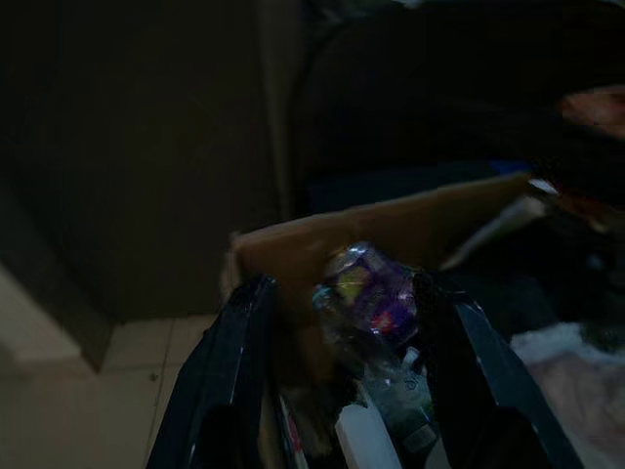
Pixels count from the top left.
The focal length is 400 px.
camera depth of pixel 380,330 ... 33 centimetres
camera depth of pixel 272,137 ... 63 centimetres
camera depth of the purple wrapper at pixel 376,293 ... 35 centimetres
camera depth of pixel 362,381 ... 31 centimetres
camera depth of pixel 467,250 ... 41 centimetres
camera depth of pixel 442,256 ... 42 centimetres
